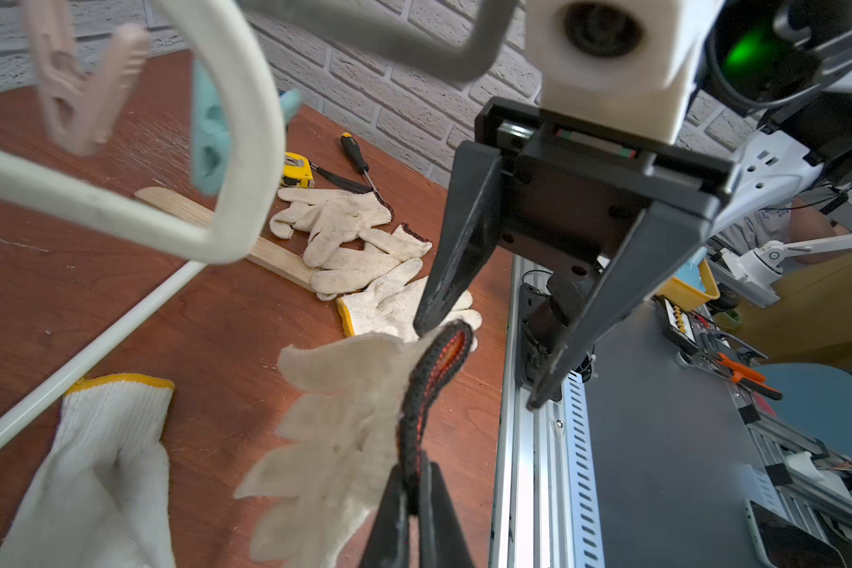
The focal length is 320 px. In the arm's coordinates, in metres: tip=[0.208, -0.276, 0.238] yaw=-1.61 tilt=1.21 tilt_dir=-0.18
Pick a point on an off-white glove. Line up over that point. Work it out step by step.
Off-white glove: at (353, 267)
Spot straight below the gripper: (315, 546)
Gap right in the picture ≈ -0.010 m (measured in the arm's xy plane; from this camera angle, the point appears right of the landing spot)
Gap up in the picture ≈ 0.280 m
Picture right, in the arm's axes = (cos(yaw), sin(yaw)) = (cos(-1.61), sin(-1.61)) = (-0.039, -0.999)
Picture up, in the arm's axes = (-sin(yaw), cos(yaw)) = (0.999, -0.039)
Move = gap right · picture right + gap up · picture up = -0.010 · (-0.039, -0.999) + 0.280 · (0.999, -0.039) = (0.280, -0.001) m
New position = tip + move = (0.208, -0.276) + (0.280, -0.001) = (0.488, -0.277) m
Length of the move = √(0.280² + (-0.001)²) = 0.280 m
Lined up before the move (within 0.02 m)? 0.280 ≥ 0.02, so no
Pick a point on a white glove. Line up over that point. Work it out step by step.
White glove: at (91, 517)
Spot straight below the gripper: (315, 546)
Gap right in the picture ≈ -0.145 m
Gap up in the picture ≈ 0.007 m
Picture right, in the arm's axes = (cos(yaw), sin(yaw)) = (cos(-1.61), sin(-1.61)) = (-0.039, -0.999)
Picture up, in the arm's axes = (-sin(yaw), cos(yaw)) = (0.999, -0.039)
Move = gap right · picture right + gap up · picture up = -0.145 · (-0.039, -0.999) + 0.007 · (0.999, -0.039) = (0.013, 0.145) m
New position = tip + move = (0.208, -0.276) + (0.013, 0.145) = (0.221, -0.131) m
Length of the move = √(0.013² + 0.145²) = 0.146 m
Lined up before the move (within 0.02 m)? 0.146 ≥ 0.02, so no
